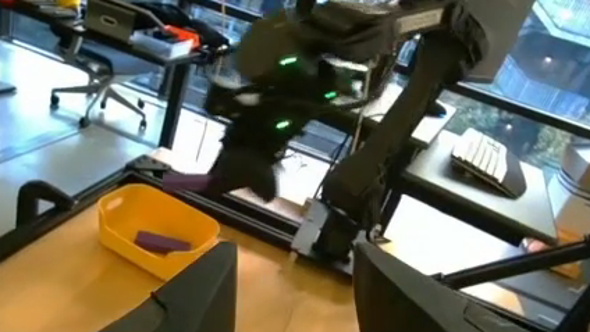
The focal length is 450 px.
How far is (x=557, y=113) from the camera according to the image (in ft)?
10.999

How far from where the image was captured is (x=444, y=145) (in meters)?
1.368

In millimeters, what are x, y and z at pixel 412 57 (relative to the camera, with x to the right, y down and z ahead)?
(165, -153, 660)

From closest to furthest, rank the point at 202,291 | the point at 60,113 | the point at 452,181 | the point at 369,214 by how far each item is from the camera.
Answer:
the point at 202,291
the point at 369,214
the point at 452,181
the point at 60,113

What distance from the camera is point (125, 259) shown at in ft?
1.911

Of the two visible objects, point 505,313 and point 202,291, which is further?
point 505,313

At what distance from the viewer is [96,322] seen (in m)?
0.477

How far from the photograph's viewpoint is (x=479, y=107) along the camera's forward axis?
3442mm

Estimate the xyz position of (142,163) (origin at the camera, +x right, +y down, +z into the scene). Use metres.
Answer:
(-0.278, -0.005, 0.799)

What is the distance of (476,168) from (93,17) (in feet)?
5.692

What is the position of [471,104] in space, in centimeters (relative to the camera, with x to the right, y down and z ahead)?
(128.8, -44.8, 345.5)

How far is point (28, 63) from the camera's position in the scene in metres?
3.754

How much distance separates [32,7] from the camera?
6.735ft

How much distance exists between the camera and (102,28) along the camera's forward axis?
6.528ft

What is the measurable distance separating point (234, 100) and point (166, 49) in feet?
5.450

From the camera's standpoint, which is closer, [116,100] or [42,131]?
[42,131]

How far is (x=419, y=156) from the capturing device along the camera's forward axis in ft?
3.957

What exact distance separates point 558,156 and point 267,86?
11.518 ft

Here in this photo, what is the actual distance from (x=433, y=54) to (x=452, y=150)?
2.105 feet

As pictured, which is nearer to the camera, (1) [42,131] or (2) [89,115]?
(1) [42,131]

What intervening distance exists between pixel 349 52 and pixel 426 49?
0.197 m

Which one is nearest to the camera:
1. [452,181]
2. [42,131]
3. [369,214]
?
[369,214]

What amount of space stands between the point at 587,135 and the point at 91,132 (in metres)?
3.472
